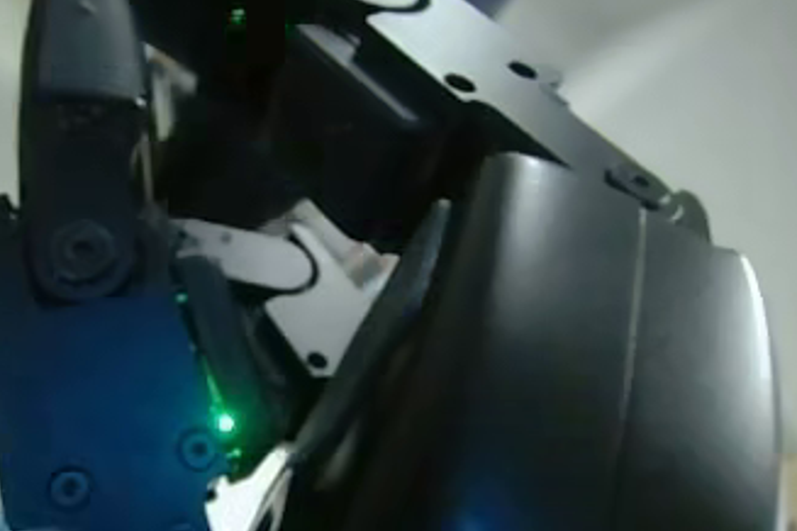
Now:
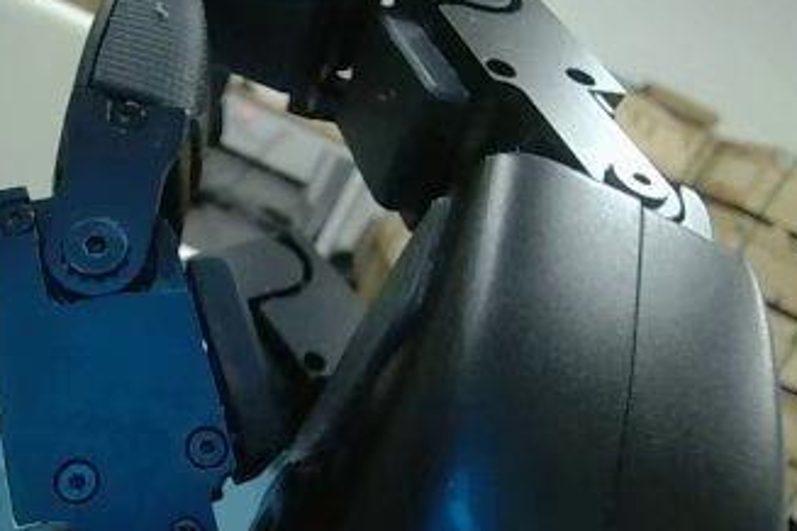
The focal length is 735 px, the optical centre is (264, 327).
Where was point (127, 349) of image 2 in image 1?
moved
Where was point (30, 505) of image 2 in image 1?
on the gripper
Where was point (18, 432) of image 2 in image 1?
on the gripper
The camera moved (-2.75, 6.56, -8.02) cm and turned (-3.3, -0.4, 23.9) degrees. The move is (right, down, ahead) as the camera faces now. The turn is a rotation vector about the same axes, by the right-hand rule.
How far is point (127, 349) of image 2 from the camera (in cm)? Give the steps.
Same point in image 1: it moved, so can't triangulate
Depth by eye ≈ 7.4 cm
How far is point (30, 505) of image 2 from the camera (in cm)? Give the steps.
Same point in image 1: it moves with the camera, so can't triangulate
Depth by eye ≈ 7.1 cm
